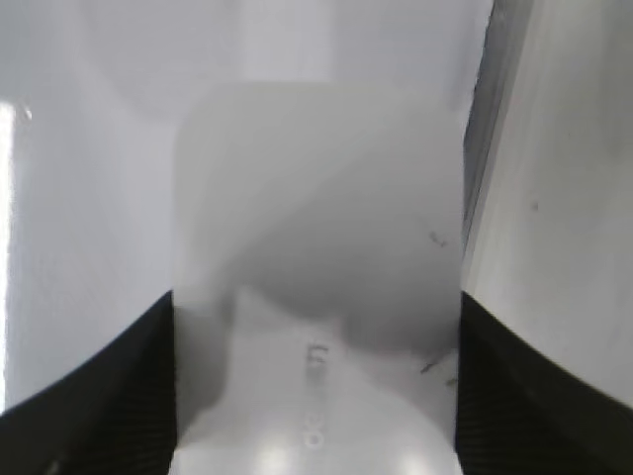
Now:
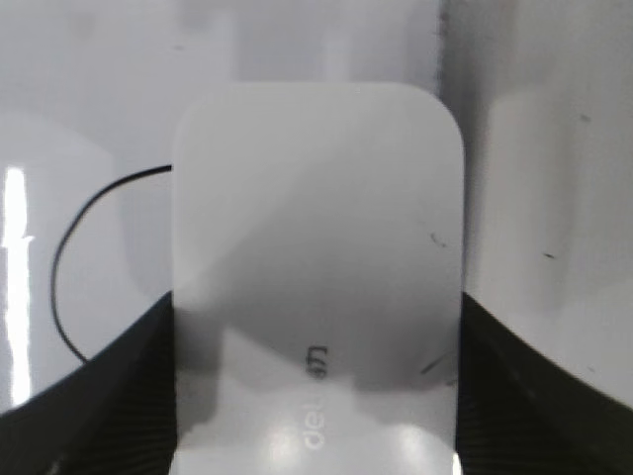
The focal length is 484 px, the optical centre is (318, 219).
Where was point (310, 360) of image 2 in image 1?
moved
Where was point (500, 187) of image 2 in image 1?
[509, 174]
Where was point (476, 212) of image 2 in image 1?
[490, 190]
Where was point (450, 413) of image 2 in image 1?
moved
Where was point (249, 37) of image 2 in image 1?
[355, 53]
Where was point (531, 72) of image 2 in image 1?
[540, 98]
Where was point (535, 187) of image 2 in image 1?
[532, 177]
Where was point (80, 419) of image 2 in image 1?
on the gripper
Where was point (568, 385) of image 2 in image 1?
on the gripper
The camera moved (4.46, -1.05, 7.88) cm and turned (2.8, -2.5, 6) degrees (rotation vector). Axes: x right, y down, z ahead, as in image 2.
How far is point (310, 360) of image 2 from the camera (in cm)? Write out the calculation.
Match in image 1: it moved, so can't triangulate
Depth ≈ 10.2 cm
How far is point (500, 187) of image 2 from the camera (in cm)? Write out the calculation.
Match in image 1: (509, 174)
Lens distortion: small
With the camera's turn undone = (509, 174) rotated by (-2.8, 2.5, -6) degrees = (528, 176)
Parallax in x = 528 − 500 = 28 px
Pixels from centre = 528 − 318 = 210 px
Depth = (focal length × move right − pixels from centre × move ahead) / parallax = (484 × 4.46 − 210 × 7.88) / 28 = (2158.64 − 1654.8) / 28 = 503.84 / 28 = 18.0 cm
